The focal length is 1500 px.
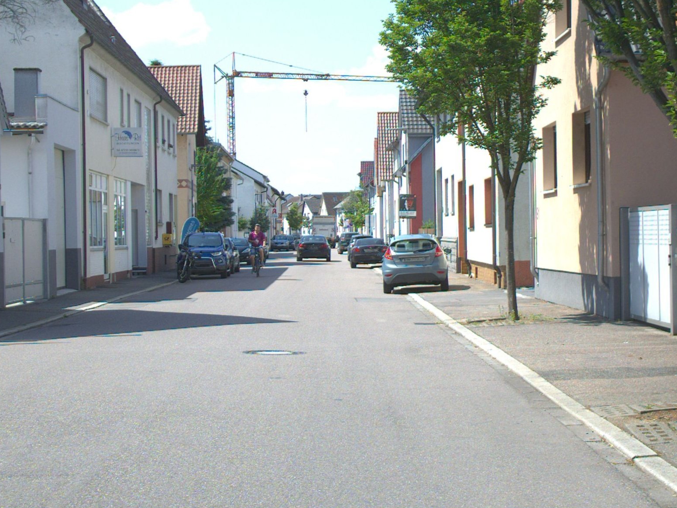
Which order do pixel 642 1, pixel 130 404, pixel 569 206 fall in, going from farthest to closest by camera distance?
pixel 569 206 > pixel 130 404 > pixel 642 1

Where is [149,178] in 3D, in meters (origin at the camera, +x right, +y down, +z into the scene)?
(-6.65, -2.62, 52.62)

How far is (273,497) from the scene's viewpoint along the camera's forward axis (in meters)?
8.55

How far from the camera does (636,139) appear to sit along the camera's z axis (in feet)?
77.1

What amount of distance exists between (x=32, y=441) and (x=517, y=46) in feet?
46.1

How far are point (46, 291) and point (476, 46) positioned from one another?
14.7 metres

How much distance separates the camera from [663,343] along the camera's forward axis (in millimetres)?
19474

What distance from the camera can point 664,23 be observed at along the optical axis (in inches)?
456

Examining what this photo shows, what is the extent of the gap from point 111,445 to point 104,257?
32132 millimetres

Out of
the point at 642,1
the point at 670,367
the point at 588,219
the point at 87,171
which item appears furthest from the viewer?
the point at 87,171

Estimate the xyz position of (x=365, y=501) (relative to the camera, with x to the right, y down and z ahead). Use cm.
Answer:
(15, 138, 837)

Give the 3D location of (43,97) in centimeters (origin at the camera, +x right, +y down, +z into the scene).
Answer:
(-708, -373, 3583)

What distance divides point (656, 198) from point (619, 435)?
12982 mm

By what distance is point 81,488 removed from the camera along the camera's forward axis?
8786 millimetres

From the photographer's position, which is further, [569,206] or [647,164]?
[569,206]

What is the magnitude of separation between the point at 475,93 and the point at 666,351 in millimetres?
8645

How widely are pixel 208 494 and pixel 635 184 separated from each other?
15958mm

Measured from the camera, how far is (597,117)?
87.7ft

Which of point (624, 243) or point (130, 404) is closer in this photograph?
point (130, 404)

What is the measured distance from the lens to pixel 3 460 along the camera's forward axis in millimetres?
10010

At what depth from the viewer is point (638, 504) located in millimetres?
8447

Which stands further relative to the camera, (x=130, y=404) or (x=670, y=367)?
(x=670, y=367)

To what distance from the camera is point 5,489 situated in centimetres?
875
